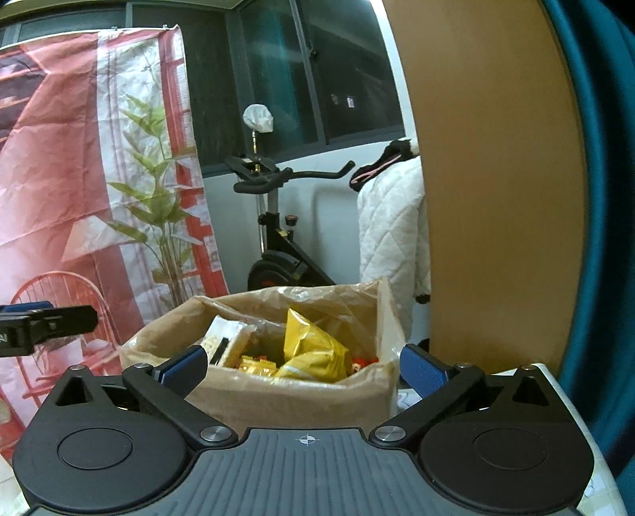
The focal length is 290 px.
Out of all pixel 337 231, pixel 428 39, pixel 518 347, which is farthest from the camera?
pixel 337 231

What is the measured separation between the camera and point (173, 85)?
3.084 feet

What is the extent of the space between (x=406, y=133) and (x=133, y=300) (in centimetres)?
127.0

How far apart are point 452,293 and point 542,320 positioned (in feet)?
0.68

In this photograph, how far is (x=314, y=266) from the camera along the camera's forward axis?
49.44 inches

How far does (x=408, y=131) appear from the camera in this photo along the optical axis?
1086 millimetres

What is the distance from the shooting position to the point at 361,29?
1129mm

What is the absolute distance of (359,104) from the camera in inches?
52.23

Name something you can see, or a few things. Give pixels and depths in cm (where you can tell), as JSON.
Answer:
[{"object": "yellow bag", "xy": [310, 345], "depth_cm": 33.1}, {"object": "clear plastic liner", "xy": [318, 298]}]

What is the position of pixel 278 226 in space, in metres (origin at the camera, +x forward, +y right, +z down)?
(1.343, -0.123, -0.233)

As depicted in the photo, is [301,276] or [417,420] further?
[301,276]

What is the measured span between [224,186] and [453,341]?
1.45 metres

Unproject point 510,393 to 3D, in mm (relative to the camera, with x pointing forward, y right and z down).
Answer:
(64, 58, 33)

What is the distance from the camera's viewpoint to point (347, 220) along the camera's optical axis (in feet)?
4.71

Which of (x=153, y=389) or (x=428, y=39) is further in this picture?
(x=428, y=39)

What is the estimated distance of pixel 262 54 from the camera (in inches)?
63.89

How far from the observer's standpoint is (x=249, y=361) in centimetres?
31.2

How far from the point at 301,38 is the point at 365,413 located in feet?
6.35
